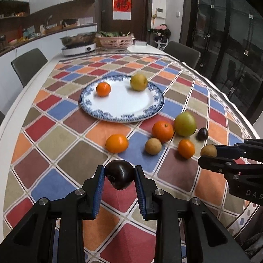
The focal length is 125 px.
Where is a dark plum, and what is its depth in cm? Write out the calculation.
Position in the image: (120, 174)
Opposite edges: (111, 161), (129, 185)
Size in pixels = sqrt((129 - 111)^2 + (185 - 161)^2) = 30 px
Real size ≈ 2.9 cm
Depth = focal length * real size / size in pixels = 125 * 2.9 / 30 = 12.1 cm
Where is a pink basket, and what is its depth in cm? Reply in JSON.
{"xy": [115, 41], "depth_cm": 61.0}
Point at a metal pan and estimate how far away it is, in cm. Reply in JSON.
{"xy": [78, 43], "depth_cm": 60.0}
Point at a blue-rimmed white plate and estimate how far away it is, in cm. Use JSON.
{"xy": [120, 117], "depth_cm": 25.3}
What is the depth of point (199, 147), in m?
0.220
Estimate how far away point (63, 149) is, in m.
0.218
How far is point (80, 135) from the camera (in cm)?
23.9
